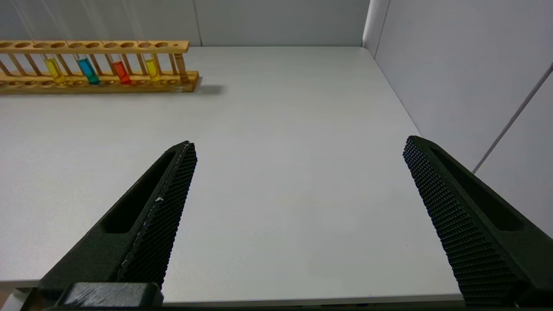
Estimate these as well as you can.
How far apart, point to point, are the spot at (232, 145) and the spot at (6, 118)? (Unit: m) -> Roughly 0.358 m.
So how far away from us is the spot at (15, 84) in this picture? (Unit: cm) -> Roughly 50.4 cm.
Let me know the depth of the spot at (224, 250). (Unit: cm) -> Roughly 27.8 cm.
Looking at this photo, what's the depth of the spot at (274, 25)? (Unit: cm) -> Roughly 73.5 cm.
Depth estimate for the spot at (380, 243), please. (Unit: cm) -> Roughly 31.3 cm.
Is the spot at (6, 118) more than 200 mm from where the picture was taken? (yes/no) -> Yes.
